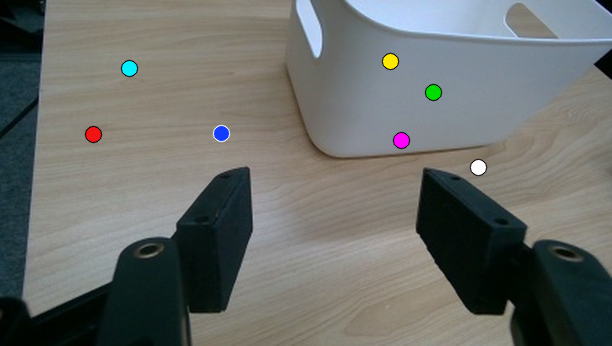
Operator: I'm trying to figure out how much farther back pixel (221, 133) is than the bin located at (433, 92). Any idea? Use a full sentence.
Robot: The depth of pixel (221, 133) exceeds that of the bin located at (433, 92) by 0.059 meters.
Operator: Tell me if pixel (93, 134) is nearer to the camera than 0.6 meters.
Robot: Yes.
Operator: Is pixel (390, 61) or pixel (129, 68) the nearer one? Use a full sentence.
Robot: Of pixel (390, 61) and pixel (129, 68), the one in front from the camera's view is pixel (390, 61).
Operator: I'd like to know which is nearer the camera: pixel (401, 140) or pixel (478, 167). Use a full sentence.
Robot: Comparing how far pixel (401, 140) and pixel (478, 167) are from the camera, the nearer is pixel (401, 140).
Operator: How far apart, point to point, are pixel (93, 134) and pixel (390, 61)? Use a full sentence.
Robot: In the real scene, pixel (93, 134) and pixel (390, 61) are separated by 0.254 meters, point to point.
